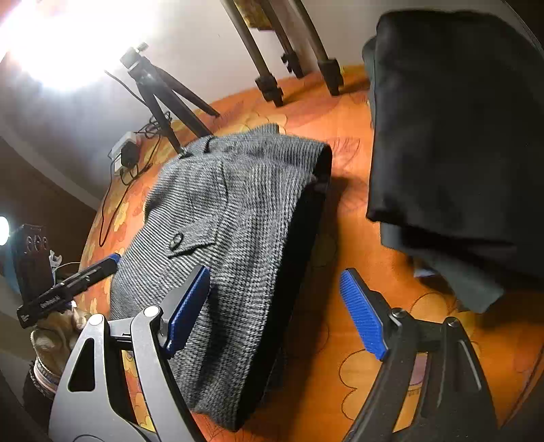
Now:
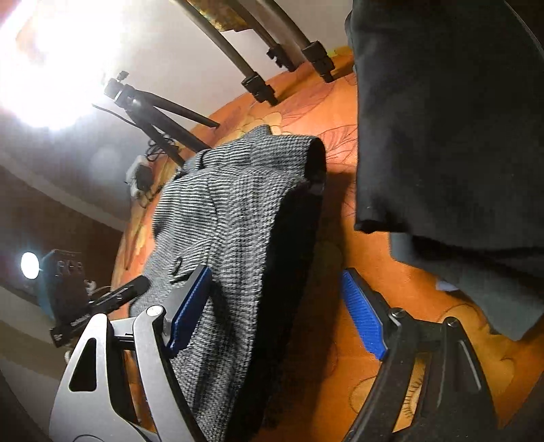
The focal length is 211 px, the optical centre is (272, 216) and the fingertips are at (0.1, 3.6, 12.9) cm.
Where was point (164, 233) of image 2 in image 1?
[160, 209]
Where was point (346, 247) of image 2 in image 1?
[340, 240]
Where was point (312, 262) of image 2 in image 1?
[312, 251]
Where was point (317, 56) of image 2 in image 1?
[331, 72]
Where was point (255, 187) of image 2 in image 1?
[273, 176]
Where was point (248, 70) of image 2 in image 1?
[264, 69]
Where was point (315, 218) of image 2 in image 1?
[319, 212]
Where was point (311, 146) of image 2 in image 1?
[323, 150]
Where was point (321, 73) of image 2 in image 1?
[329, 87]
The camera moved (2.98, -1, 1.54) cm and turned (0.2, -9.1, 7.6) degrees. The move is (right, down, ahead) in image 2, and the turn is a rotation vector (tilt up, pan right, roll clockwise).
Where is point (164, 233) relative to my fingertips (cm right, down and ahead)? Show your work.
Match in image 1: (160, 209)
Lens distortion: large, but it mostly cancels out here
Without the rotation = (160, 209) rotated by (-0.2, 9.1, -7.6) degrees = (200, 222)
Disparity in x = 200 - 164 = 36 px
Pixels from centre = 200 - 272 = -72 px
Depth = (focal length · move right - pixels from centre · move ahead) / disparity = (211 · 2.98 - (-72) · 1.54) / 36 = (628.78 - (-110.88)) / 36 = 739.66 / 36 = 20.5 cm
Right of the camera ≈ -11.6 cm
Down from the camera ≈ 1.9 cm
From the fingertips = (right, down, depth) - fingertips = (-11.6, 1.9, 20.5) - (0.1, 3.6, 12.9) = (-11.7, -1.7, 7.6) cm
Between the fingers? no
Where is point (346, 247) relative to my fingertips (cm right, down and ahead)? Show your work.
Match in image 1: (340, 240)
Lens distortion: small
Without the rotation = (340, 240) rotated by (-0.2, 9.1, -7.6) degrees = (382, 230)
Disparity in x = 382 - 346 = 36 px
Pixels from centre = 382 - 272 = 110 px
Depth = (focal length · move right - pixels from centre · move ahead) / disparity = (211 · 2.98 - 110 · 1.54) / 36 = (628.78 - 169.4) / 36 = 459.38 / 36 = 12.8 cm
Right of the camera ≈ 4.8 cm
Down from the camera ≈ 2.0 cm
From the fingertips = (right, down, depth) - fingertips = (4.8, 2.0, 12.8) - (0.1, 3.6, 12.9) = (4.7, -1.6, -0.1) cm
Between the fingers? maybe
